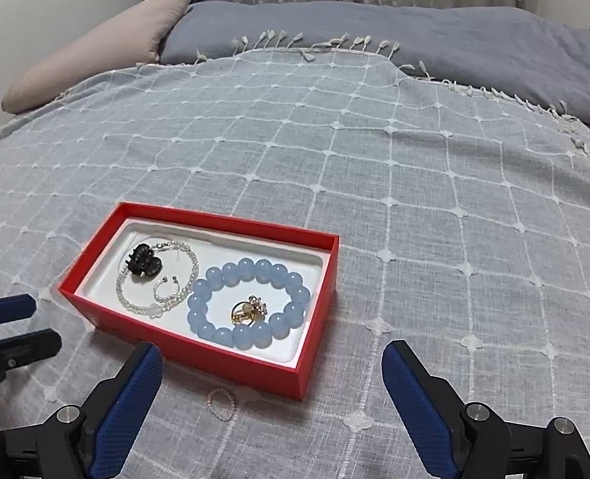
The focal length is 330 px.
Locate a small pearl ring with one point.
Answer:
[221, 403]

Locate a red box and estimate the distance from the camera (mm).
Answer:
(217, 365), 179 mm

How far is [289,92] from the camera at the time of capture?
52.8cm

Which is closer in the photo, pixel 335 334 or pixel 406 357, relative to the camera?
pixel 406 357

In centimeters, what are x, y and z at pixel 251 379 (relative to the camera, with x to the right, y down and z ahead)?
(-2.5, 8.1, 18.1)

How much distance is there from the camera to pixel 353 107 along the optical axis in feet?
1.565

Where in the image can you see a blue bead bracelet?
(213, 279)

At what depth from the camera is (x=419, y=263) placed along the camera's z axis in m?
0.263

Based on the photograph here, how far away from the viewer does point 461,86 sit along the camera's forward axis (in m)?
0.556

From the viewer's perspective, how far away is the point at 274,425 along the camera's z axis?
0.179 meters

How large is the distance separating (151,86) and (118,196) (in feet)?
1.352

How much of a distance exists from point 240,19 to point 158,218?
0.771 meters

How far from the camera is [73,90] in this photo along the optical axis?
2.202ft

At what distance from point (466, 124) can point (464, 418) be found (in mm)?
481

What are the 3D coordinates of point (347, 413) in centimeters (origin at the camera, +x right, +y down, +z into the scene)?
(3.3, 10.5, 18.1)

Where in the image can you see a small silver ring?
(164, 290)

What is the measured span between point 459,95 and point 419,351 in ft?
1.546

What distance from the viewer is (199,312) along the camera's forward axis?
0.194m

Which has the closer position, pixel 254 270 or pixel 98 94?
pixel 254 270

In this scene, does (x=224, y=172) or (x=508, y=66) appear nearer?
(x=224, y=172)

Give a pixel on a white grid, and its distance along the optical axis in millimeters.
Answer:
(435,200), 316 millimeters

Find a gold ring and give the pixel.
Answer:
(249, 311)

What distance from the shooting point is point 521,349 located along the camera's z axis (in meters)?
0.198
